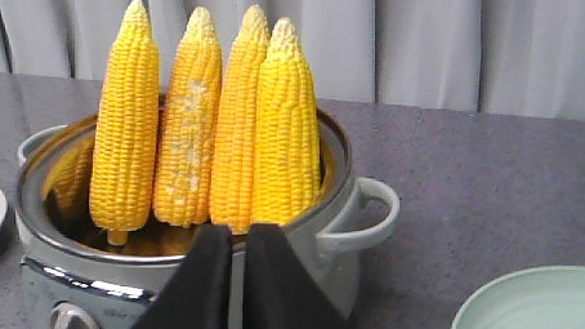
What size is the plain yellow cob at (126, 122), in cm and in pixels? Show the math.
True span: about 19.5 cm
Edges: (116, 244), (138, 0)
Apparent span = sqrt((138 - 116)^2 + (244 - 0)^2) = 245 px
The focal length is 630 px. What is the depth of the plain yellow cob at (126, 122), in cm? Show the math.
Distance from the camera = focal length * true span / apparent span = 630 * 19.5 / 245 = 50.1 cm
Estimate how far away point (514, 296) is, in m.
0.464
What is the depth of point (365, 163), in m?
0.683
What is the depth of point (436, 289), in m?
0.500
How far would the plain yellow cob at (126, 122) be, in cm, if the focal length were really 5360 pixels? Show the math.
Distance from the camera = focal length * true span / apparent span = 5360 * 19.5 / 245 = 426.6 cm
